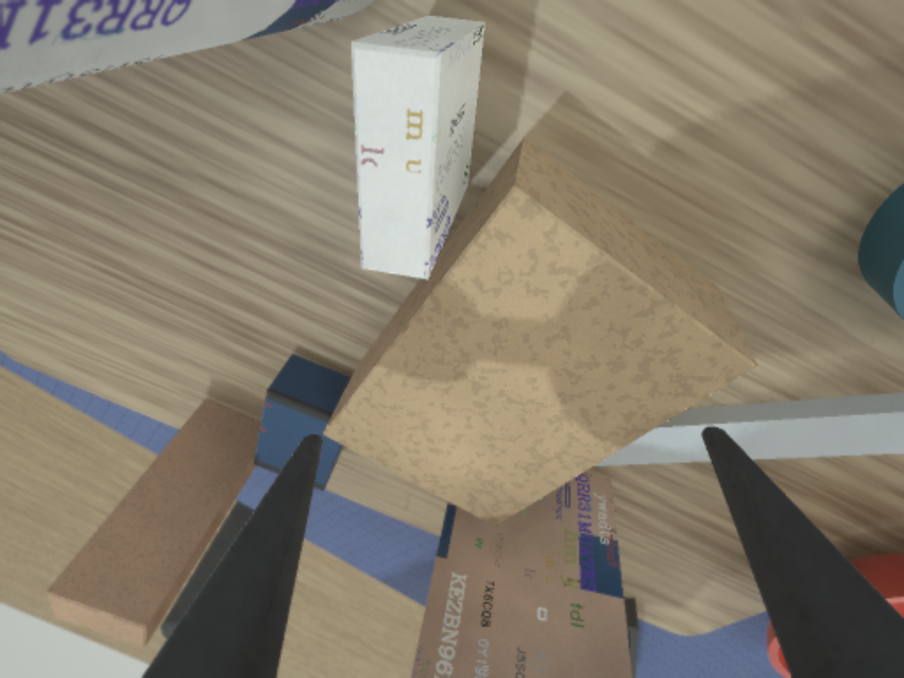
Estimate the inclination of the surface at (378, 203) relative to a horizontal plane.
about 0°
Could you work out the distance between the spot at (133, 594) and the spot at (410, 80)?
about 8 inches
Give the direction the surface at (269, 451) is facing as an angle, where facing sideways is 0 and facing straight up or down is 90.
about 90°
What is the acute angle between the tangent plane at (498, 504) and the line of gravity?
about 90°
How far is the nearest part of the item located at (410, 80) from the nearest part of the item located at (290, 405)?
about 4 inches
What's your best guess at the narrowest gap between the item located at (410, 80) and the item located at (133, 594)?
about 6 inches
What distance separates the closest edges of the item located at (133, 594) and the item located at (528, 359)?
about 3 inches
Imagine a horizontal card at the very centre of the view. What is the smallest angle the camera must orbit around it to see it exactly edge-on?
about 51°
